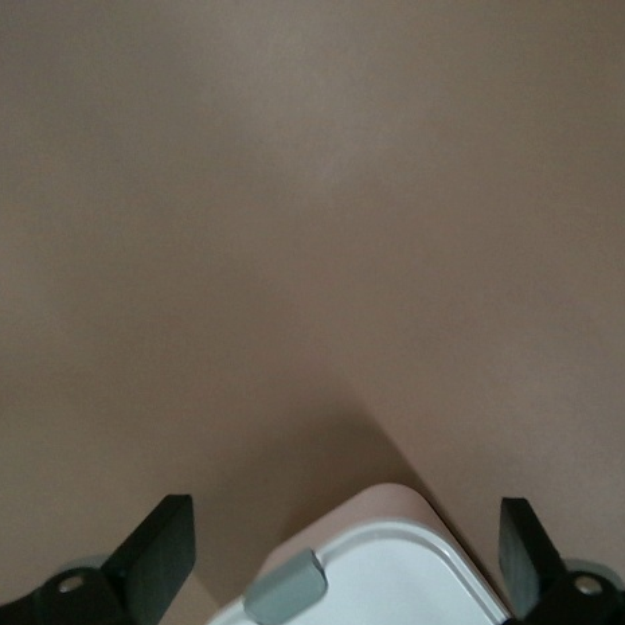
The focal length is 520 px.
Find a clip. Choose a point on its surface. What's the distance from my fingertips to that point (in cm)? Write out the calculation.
Where the fingertips would meet: at (346, 525), depth ≈ 16.4 cm
Clip: at (285, 588), depth ≈ 37.7 cm
Forward = object depth - fingertip depth = 37.7 - 16.4 = 21.3 cm
Right of the fingertips ≈ -5.8 cm
Down from the fingertips ≈ 12.7 cm
Total distance = √(forward² + right² + down²) = √(21.3² + (-5.8)² + 12.7²) = 25.5 cm
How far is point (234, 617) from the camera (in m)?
0.390
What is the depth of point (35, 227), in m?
0.510
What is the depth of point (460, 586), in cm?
38.0
